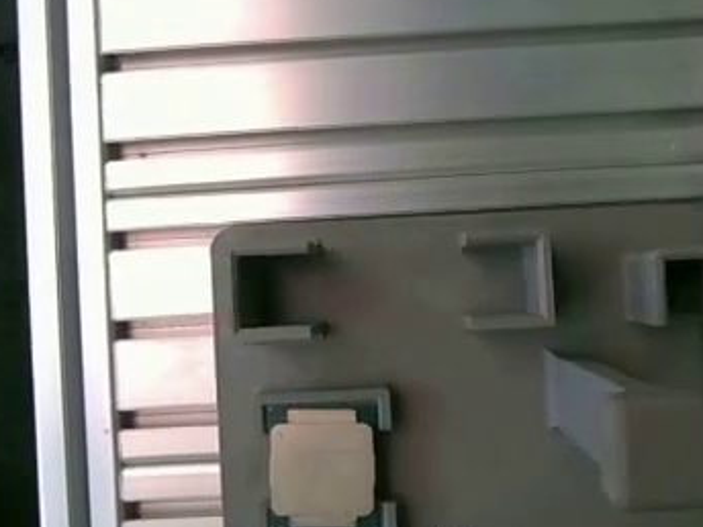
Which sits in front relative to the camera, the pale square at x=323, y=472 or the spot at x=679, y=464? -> The spot at x=679, y=464 is nearer the lens.
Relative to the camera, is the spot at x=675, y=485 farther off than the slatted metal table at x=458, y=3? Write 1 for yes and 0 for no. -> 0
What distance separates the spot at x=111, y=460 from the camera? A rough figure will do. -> Looks like 36 cm.
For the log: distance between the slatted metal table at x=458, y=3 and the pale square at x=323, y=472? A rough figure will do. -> Close to 21 cm.
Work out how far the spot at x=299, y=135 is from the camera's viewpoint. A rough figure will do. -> 36 cm.
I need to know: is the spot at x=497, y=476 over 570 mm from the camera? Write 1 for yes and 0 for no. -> 0
